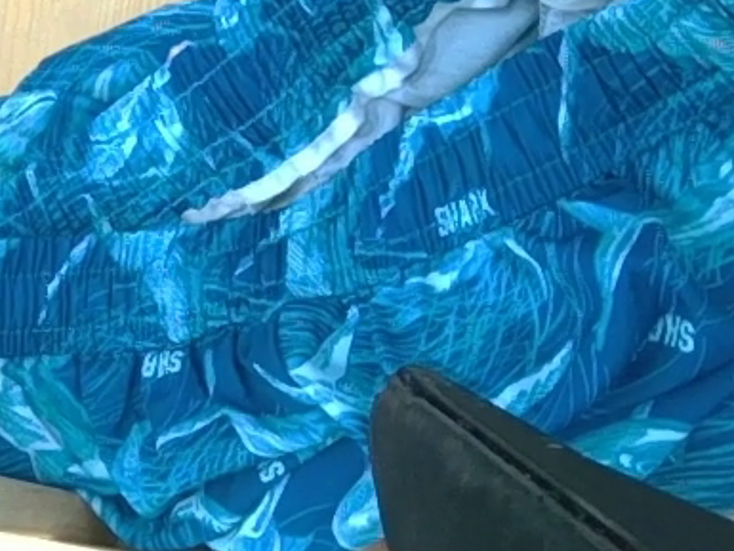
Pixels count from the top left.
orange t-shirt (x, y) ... orange t-shirt not visible
the surface at column 332, row 121 distance to camera ... 38.9 cm
sensor-to-shorts seen at column 428, row 250 distance ... 37.1 cm
the surface at column 6, row 452 camera depth ... 40.2 cm
